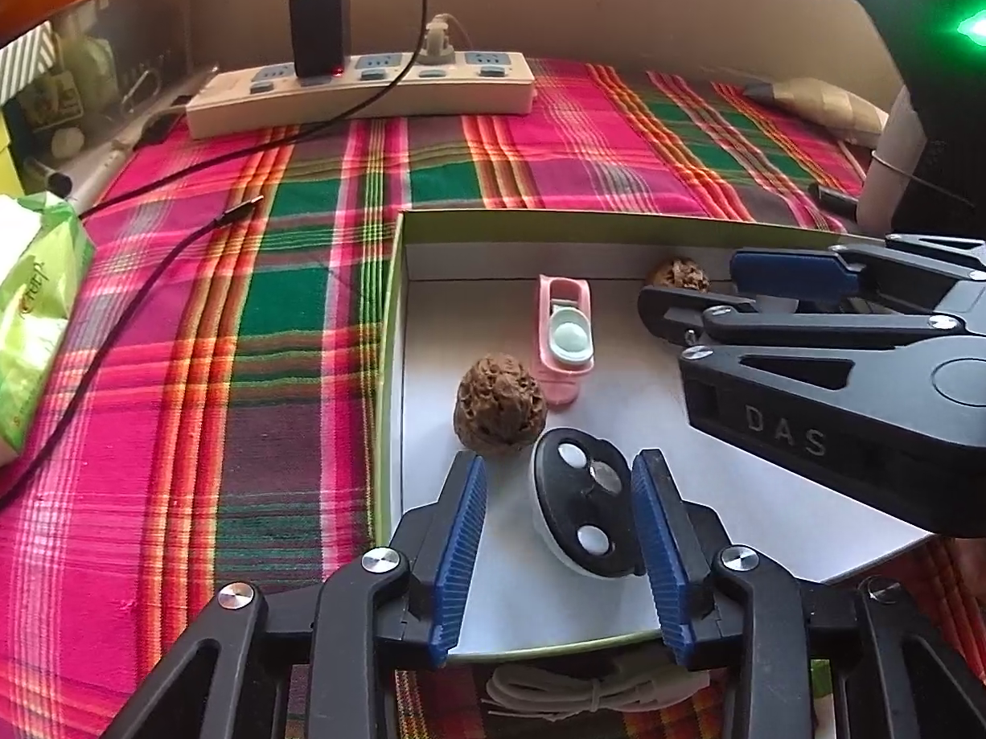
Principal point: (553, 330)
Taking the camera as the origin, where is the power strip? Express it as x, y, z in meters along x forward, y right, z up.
(0.295, -0.048, 0.169)

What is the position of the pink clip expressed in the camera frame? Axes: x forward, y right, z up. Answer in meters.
(0.156, 0.002, 0.000)

